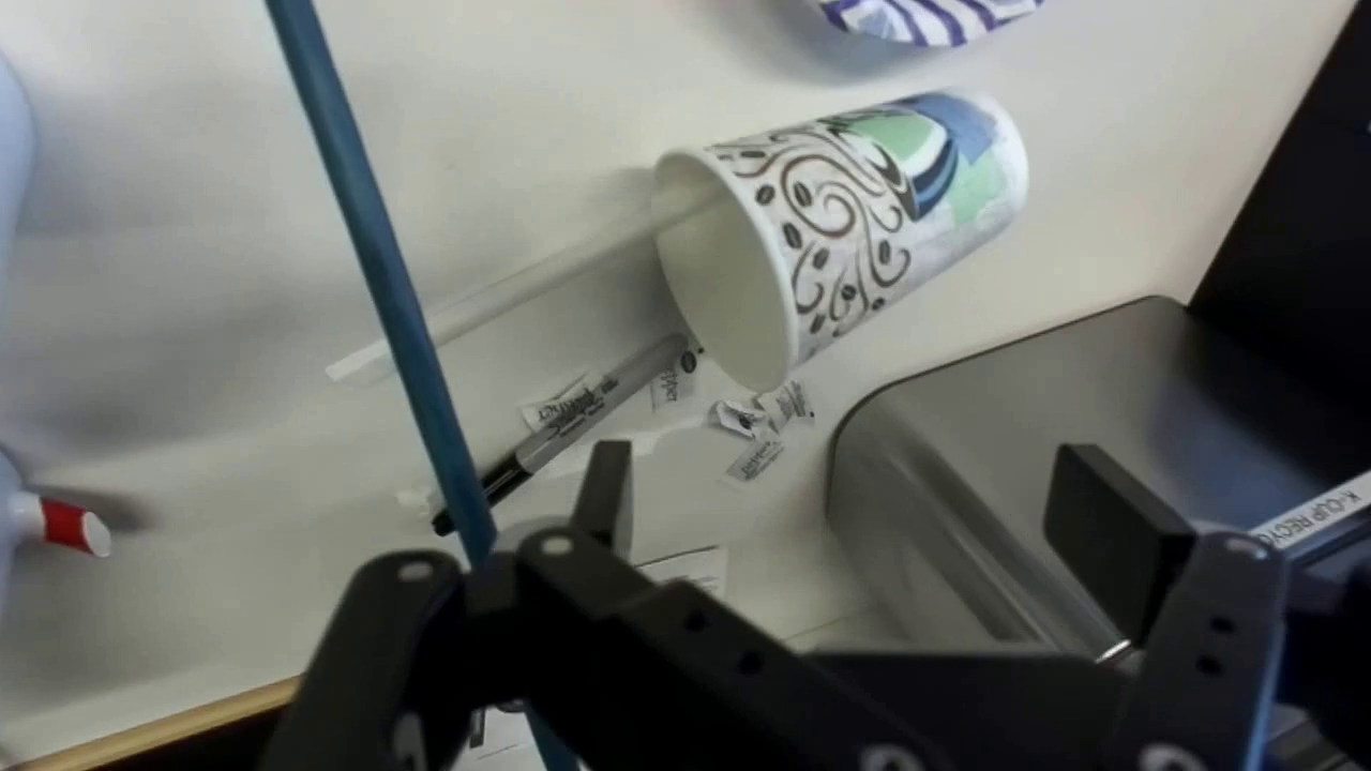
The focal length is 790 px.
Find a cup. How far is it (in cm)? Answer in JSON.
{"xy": [857, 226], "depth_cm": 23.5}
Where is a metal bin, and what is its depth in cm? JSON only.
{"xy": [985, 428], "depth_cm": 38.0}
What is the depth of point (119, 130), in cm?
21.3
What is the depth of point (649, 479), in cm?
38.1
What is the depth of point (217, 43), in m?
0.210
